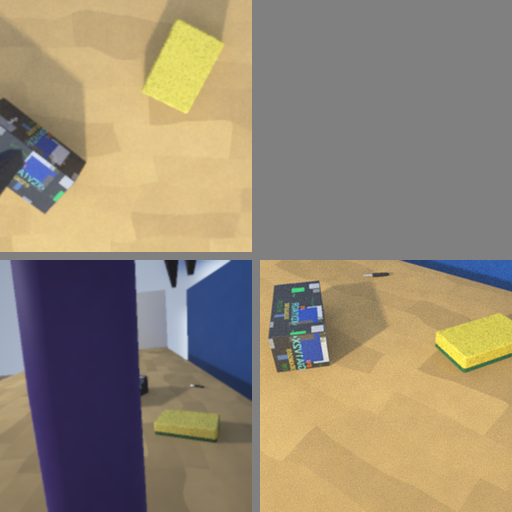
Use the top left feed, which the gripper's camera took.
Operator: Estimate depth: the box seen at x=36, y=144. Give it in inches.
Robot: 16.0 inches
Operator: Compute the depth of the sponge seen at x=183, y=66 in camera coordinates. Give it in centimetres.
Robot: 34.5 centimetres
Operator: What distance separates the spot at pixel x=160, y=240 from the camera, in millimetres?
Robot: 490 millimetres
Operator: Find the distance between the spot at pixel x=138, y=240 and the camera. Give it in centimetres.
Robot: 49.6 centimetres
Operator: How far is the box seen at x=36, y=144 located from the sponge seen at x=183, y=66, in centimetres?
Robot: 23.0 centimetres
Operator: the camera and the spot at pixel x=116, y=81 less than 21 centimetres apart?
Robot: no
